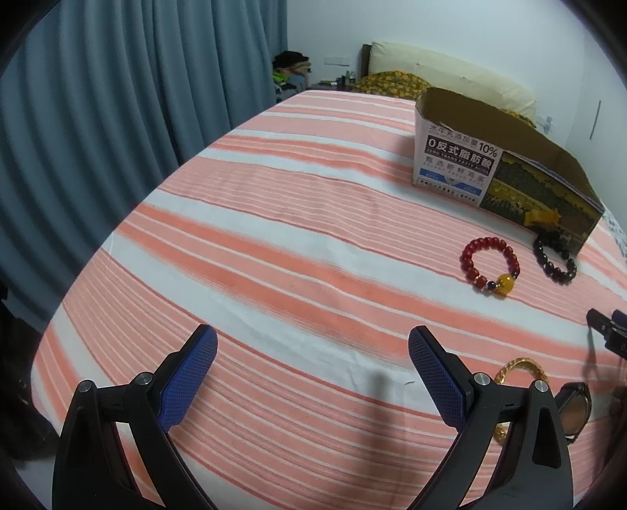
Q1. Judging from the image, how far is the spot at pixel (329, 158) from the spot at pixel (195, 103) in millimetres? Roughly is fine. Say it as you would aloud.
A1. One thousand three hundred sixty millimetres

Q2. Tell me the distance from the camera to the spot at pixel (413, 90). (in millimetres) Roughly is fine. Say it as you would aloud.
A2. One thousand four hundred fifty-six millimetres

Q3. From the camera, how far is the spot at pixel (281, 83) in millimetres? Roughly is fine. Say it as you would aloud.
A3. One thousand six hundred sixty-three millimetres

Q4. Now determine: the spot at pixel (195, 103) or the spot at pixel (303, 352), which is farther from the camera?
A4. The spot at pixel (195, 103)

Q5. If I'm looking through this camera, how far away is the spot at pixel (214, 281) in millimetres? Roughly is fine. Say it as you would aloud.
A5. One hundred seventy-three millimetres

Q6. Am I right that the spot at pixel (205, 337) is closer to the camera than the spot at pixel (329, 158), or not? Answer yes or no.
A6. Yes

